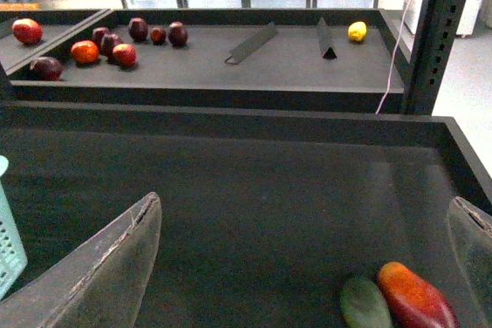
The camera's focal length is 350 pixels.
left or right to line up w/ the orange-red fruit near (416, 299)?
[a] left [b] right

b

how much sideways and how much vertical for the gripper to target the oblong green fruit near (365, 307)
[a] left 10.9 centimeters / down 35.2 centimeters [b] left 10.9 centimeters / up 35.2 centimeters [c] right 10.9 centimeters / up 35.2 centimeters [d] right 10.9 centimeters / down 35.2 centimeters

d

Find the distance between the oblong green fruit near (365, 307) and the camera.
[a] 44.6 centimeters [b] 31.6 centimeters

a

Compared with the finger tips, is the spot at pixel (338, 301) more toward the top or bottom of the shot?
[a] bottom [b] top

a

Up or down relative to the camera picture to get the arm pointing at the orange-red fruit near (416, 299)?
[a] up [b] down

b

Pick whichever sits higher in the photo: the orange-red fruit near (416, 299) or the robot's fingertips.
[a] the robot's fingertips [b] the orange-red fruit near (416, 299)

a

